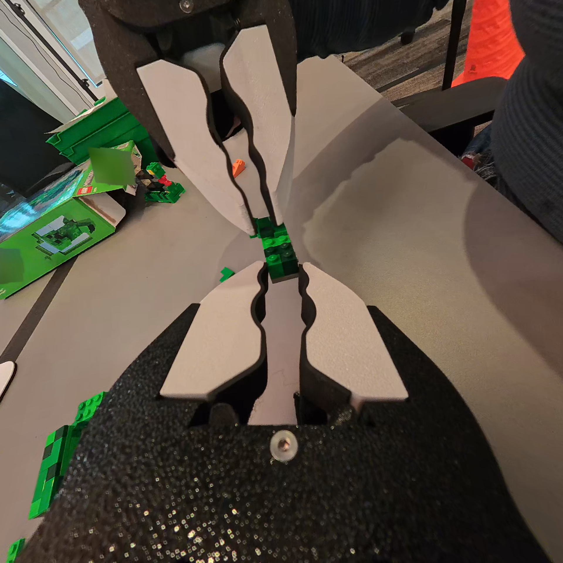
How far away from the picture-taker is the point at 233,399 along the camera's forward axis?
0.225ft

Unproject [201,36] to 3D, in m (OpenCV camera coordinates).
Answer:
(-0.040, -0.122, 0.118)

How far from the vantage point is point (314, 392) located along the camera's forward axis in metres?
0.073

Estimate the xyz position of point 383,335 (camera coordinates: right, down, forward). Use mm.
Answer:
(35, 19, 81)

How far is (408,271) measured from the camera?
177mm

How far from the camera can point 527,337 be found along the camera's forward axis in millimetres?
130

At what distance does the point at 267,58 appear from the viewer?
0.116 meters

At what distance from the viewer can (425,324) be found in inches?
6.02

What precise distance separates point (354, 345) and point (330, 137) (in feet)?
1.107

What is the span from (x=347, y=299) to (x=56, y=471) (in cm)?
22.1

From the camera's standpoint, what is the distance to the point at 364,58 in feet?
7.064

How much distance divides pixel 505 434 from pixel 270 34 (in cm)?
22.3

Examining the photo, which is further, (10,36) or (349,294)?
(10,36)

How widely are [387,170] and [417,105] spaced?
0.792ft

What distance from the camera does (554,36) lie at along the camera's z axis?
11.1 centimetres

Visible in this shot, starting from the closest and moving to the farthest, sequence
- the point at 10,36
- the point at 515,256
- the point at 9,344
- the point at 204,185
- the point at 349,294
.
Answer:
the point at 349,294
the point at 204,185
the point at 515,256
the point at 9,344
the point at 10,36

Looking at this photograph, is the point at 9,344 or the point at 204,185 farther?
the point at 9,344
